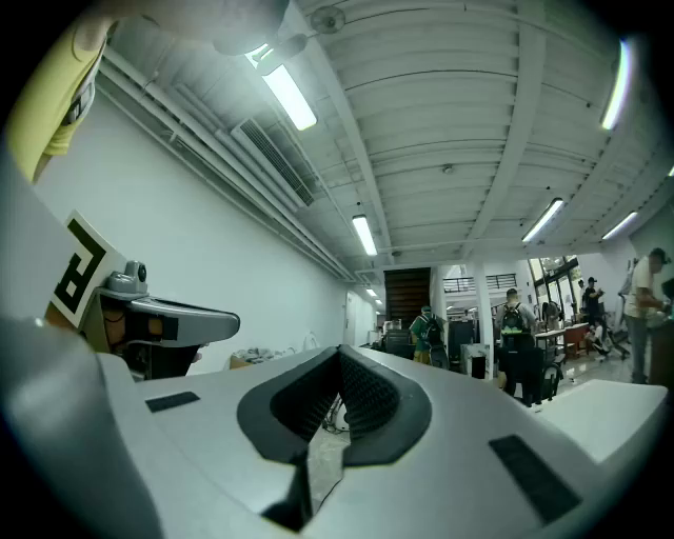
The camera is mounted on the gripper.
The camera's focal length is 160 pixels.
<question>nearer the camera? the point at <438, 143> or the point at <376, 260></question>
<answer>The point at <438, 143></answer>
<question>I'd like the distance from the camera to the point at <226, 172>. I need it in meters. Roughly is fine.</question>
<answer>1.4 metres</answer>
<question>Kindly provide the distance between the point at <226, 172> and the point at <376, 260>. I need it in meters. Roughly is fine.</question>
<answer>3.6 metres</answer>
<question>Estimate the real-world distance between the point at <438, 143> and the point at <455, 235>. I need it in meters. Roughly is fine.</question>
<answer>2.0 metres</answer>
